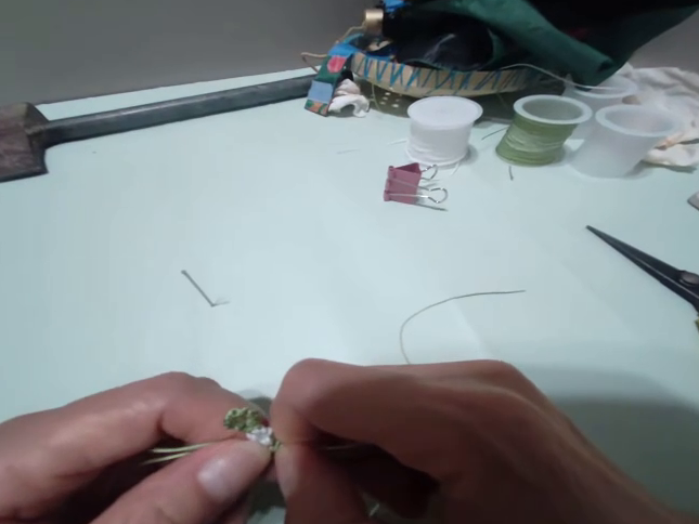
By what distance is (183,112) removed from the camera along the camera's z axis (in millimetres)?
309

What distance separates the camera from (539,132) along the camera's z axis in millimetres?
234

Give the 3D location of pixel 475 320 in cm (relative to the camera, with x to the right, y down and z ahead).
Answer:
(6.3, 3.9, 17.1)

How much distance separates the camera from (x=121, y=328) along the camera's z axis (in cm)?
17.7

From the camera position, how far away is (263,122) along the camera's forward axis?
30.8 centimetres

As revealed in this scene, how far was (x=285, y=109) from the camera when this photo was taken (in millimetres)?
320

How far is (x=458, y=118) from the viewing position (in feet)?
0.753

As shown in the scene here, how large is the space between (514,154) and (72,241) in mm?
312

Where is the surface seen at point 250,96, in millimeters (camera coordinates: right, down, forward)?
(-92, -204, 319)

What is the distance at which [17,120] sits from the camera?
0.287m

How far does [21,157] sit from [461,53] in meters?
0.351

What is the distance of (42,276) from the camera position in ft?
0.655

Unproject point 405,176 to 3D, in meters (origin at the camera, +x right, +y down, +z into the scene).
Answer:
(0.034, -0.070, 0.212)

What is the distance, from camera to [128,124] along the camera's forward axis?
300 millimetres
